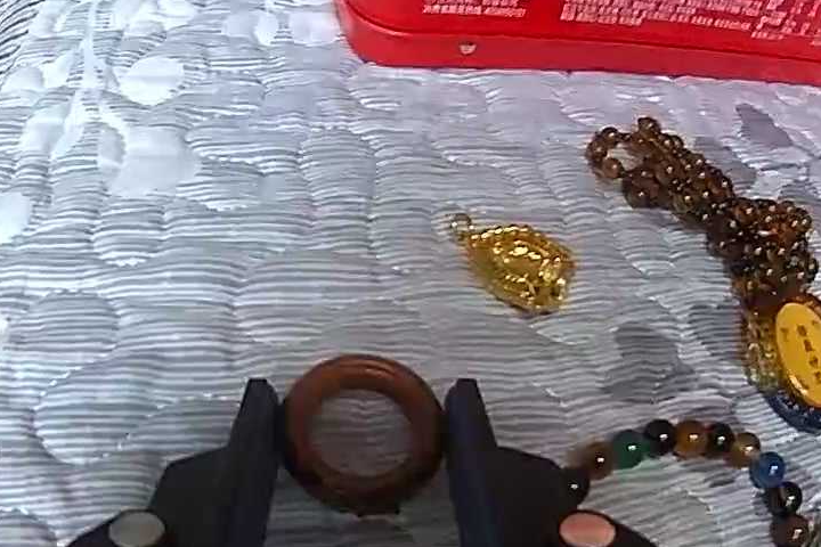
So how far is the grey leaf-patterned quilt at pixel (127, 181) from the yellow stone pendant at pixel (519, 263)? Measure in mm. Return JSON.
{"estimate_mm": 94}
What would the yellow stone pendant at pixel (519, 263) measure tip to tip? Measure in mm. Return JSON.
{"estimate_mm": 31}
